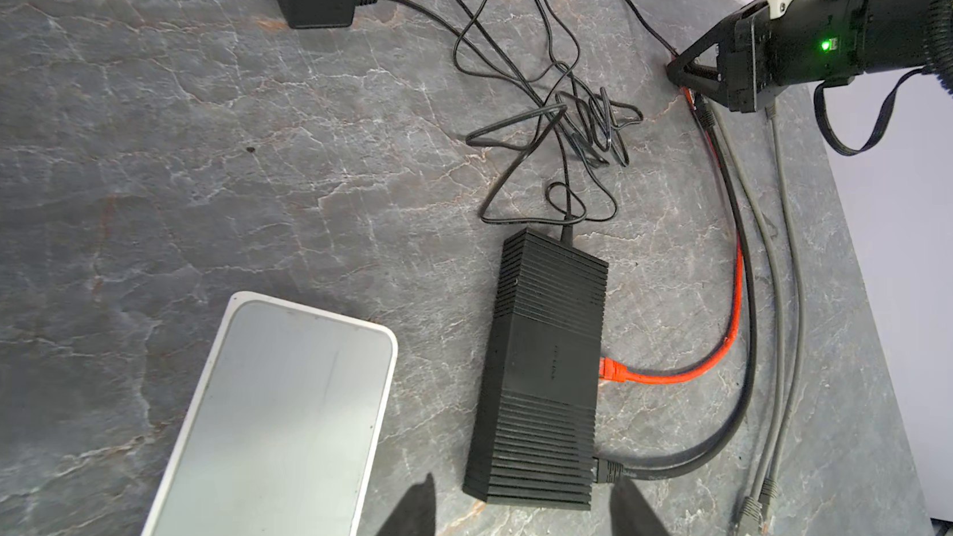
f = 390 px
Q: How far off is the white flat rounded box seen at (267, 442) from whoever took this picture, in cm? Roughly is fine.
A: 15 cm
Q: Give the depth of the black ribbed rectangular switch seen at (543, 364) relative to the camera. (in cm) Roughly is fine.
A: 22 cm
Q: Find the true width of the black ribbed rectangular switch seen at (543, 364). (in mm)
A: 69 mm
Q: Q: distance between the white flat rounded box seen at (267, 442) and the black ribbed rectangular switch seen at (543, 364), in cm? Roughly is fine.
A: 13 cm
